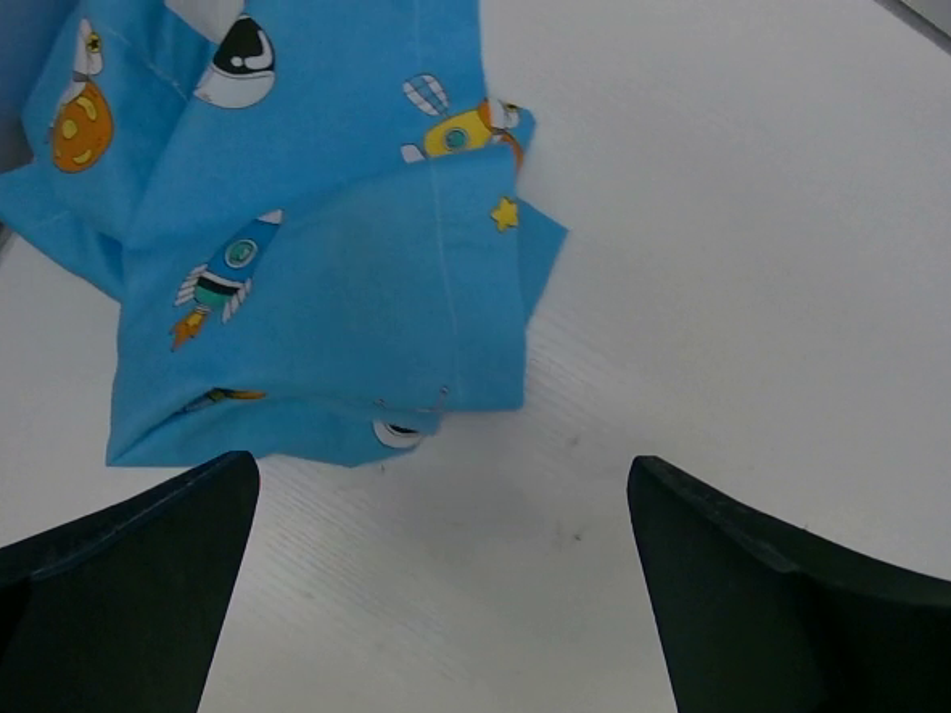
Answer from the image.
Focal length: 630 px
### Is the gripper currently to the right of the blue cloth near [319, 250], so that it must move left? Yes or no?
Yes

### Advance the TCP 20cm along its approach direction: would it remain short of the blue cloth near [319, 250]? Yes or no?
No

